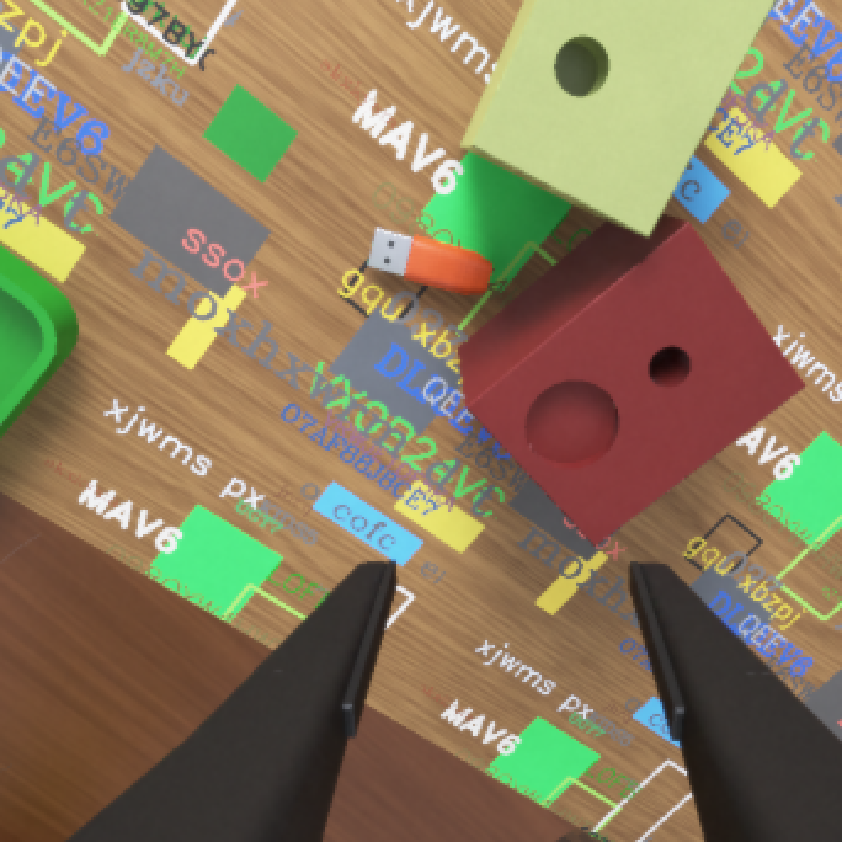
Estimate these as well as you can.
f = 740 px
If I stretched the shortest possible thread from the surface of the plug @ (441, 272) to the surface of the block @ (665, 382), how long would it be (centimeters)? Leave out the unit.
1
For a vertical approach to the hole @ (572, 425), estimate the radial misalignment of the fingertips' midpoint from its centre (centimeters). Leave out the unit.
2
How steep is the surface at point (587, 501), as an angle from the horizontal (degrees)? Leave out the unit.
0
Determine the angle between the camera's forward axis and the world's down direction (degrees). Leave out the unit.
20
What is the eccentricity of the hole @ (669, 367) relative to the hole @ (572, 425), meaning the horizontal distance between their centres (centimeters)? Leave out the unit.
3
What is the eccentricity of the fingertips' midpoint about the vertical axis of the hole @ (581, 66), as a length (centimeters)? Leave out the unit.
9
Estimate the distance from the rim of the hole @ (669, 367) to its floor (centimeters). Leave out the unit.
2
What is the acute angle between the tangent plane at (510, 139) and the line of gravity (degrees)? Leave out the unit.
90
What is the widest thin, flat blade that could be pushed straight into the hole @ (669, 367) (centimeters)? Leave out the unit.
1
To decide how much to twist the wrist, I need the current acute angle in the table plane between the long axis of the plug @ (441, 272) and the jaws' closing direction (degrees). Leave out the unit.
16
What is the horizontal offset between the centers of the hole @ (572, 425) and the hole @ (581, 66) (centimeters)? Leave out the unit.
9
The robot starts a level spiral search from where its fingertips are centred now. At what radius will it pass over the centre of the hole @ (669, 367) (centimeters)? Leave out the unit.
5
